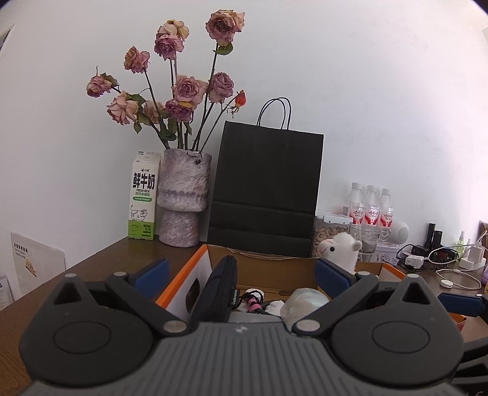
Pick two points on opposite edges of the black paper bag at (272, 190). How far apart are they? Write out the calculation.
Physical size ≈ 25.4 cm
Endpoints: (213, 183), (317, 197)
Size in pixels = √((317 − 213)² + (197 − 183)²) = 105 px
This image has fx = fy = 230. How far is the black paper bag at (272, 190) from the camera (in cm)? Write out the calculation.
Depth = focal length × physical size / size in pixels = 230 × 25.4 / 105 = 55.6 cm
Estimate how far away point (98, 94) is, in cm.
44.9
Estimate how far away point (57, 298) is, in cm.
6.2
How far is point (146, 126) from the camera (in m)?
0.633
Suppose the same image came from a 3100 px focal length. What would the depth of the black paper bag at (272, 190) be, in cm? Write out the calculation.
Depth = focal length × physical size / size in pixels = 3100 × 25.4 / 105 = 749.9 cm
